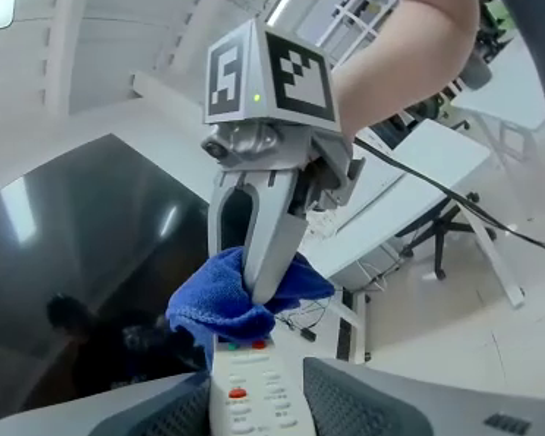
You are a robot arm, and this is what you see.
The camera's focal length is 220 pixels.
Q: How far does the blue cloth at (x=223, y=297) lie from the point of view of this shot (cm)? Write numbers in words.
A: Twelve centimetres
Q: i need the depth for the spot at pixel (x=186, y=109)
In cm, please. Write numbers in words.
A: One hundred ninety-three centimetres
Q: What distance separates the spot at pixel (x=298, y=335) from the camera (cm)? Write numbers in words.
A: One hundred sixteen centimetres
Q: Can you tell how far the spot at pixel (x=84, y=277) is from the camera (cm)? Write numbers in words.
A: Thirty-four centimetres
